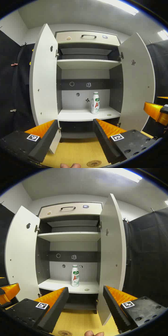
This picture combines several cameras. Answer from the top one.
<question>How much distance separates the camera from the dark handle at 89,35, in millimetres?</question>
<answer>~481 mm</answer>
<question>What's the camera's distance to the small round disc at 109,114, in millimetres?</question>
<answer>~516 mm</answer>
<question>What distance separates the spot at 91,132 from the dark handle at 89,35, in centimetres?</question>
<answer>~91.2 cm</answer>
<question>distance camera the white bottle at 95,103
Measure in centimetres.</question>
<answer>~57.3 cm</answer>
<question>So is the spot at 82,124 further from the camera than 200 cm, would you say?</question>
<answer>No</answer>
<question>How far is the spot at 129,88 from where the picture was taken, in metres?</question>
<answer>~0.414 m</answer>
